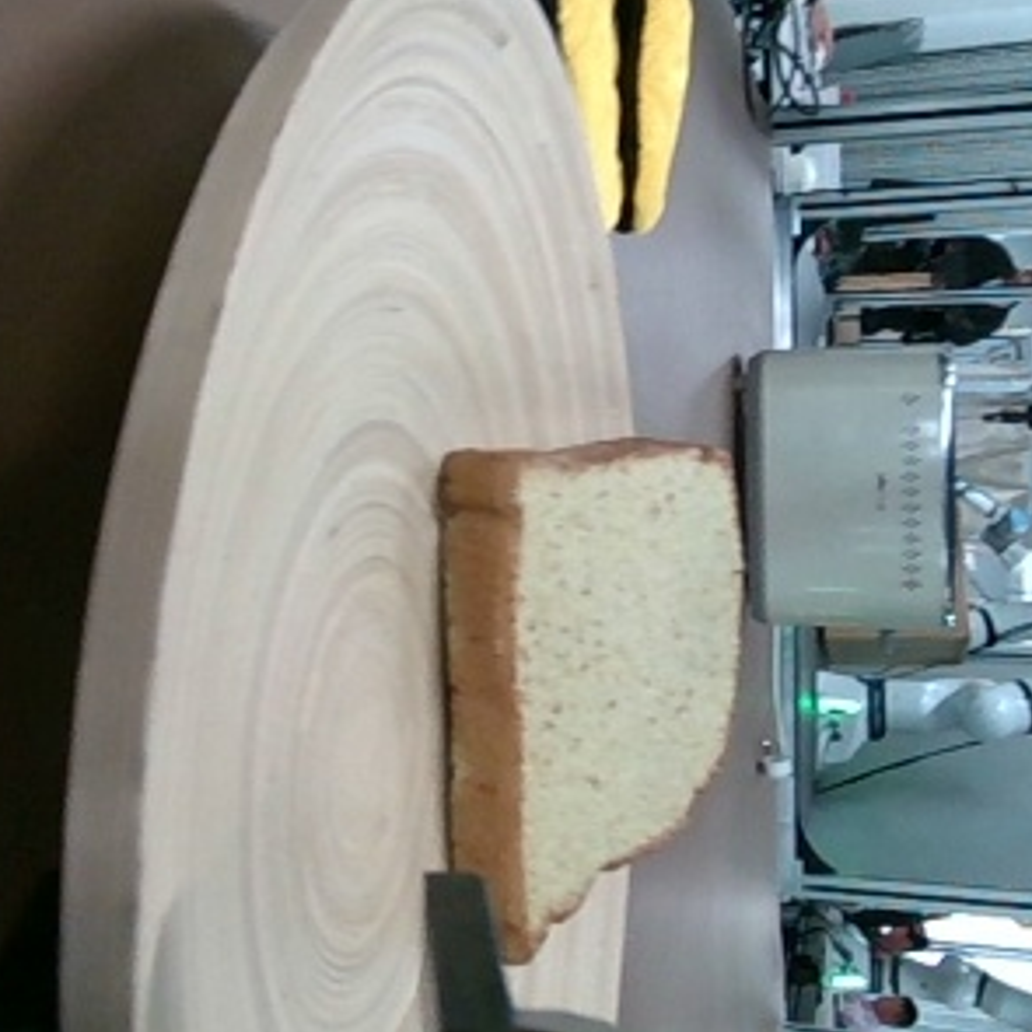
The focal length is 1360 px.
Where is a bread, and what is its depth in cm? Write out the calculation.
Pixel: (592, 561)
Endpoints: (587, 446), (602, 869)
Span in the image = √((602 − 587)² + (869 − 446)²) = 423 px
Real span ≈ 10.5 cm
Depth = focal length × real span ÷ span in the image = 1360 × 10.5 ÷ 423 = 33.8 cm
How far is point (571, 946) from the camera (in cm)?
35.0
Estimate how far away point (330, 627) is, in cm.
25.1
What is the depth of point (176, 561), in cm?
13.1
